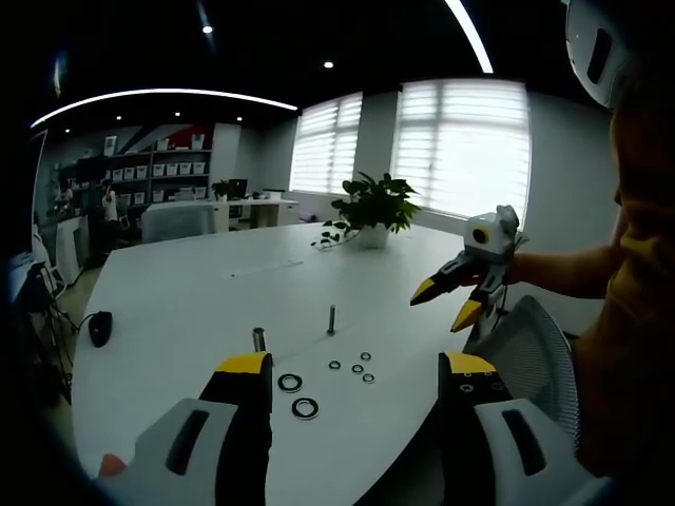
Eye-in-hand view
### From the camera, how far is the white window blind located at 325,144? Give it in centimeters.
362.6 centimetres

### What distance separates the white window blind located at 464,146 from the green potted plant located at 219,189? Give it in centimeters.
325.5 centimetres

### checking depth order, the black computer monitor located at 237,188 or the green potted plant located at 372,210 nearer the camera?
The green potted plant

